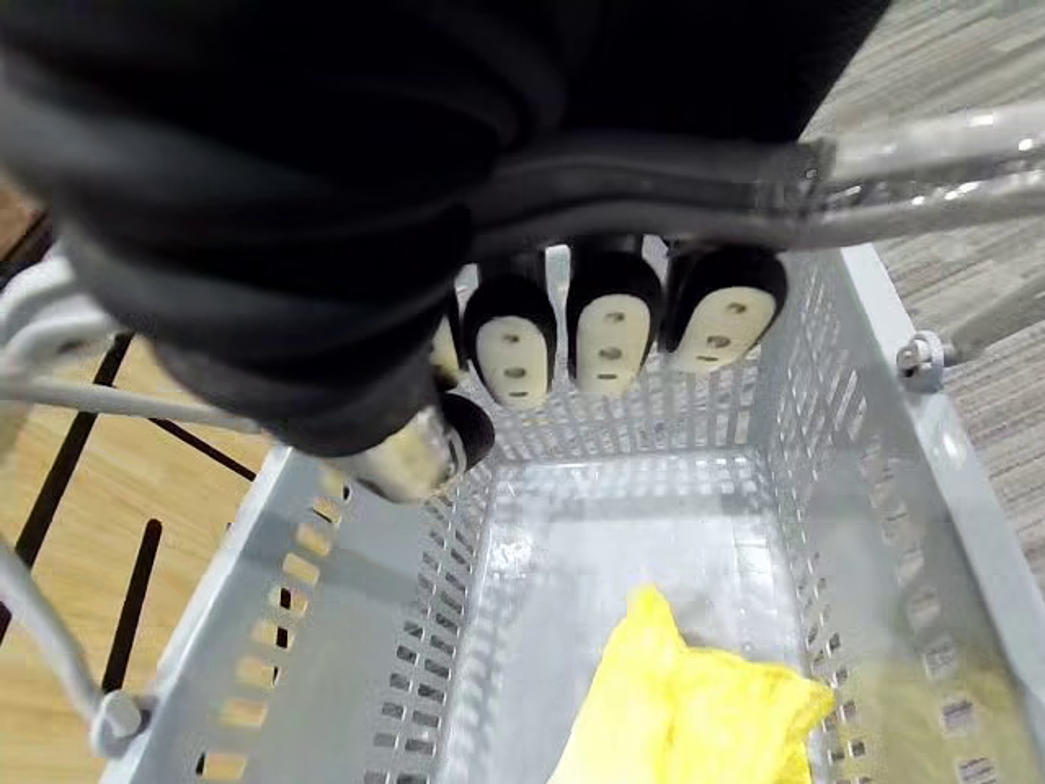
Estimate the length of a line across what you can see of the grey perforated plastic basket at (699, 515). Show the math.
Actual size ~ 23.8 cm
Endpoints: (239, 515), (1001, 515)
Apparent size = 1001 - 239 = 762 px
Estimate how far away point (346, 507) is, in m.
0.240
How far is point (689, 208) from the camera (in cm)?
7.0
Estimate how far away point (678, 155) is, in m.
0.065
